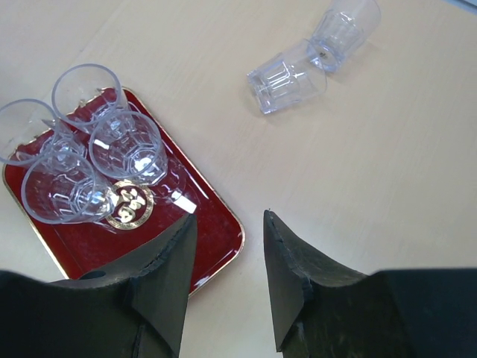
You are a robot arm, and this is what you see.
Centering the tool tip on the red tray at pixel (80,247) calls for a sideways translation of 16.2 cm left.
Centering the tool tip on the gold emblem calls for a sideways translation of 10.8 cm left.
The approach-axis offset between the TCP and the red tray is 6.3 cm.
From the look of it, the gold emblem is 32.0 cm from the camera.
